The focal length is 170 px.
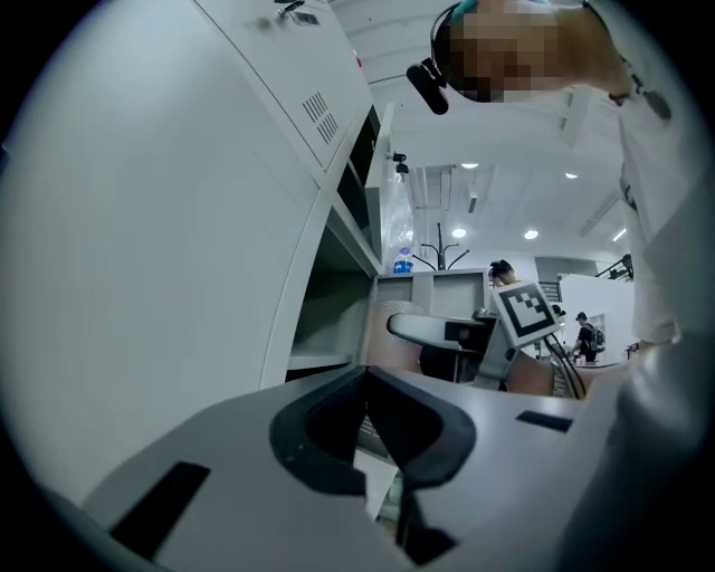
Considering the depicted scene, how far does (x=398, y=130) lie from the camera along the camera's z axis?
117.4 centimetres

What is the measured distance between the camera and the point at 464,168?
11.094ft

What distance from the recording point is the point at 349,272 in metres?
0.49

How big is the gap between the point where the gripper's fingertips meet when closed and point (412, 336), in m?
0.07

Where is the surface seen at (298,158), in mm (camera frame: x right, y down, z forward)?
(-63, -134, 147)

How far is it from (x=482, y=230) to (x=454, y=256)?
150.4 centimetres

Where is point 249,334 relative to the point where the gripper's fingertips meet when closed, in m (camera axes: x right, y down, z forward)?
(-0.092, -0.016, 0.004)

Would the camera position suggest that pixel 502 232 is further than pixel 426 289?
Yes

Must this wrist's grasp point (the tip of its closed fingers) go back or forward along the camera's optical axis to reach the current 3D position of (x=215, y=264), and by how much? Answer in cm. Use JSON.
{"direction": "back", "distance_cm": 2.2}

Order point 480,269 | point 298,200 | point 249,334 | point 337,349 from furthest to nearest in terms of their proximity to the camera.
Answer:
point 337,349
point 480,269
point 298,200
point 249,334

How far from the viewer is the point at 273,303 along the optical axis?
13.6 cm

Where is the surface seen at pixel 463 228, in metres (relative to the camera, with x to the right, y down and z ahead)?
(3.531, -1.949, 5.049)

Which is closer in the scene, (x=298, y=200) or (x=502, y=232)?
(x=298, y=200)

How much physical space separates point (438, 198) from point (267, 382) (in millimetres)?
5540

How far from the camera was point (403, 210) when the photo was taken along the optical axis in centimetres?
74.1

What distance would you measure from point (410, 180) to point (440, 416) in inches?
191.84

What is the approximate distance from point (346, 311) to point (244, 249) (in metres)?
0.38

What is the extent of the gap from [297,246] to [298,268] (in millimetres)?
23

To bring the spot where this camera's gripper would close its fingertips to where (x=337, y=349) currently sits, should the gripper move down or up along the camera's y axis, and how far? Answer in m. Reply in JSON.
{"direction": "down", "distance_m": 0.120}

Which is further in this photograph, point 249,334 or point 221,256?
point 249,334

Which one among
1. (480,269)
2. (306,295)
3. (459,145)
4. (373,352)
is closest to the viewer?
(480,269)

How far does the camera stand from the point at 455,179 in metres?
3.71

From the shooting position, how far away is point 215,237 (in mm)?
86

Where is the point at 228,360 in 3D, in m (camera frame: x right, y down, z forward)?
(-0.091, 0.052, 0.095)

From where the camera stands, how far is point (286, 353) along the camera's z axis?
15.1cm

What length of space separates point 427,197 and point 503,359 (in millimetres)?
5166

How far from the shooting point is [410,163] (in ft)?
4.04
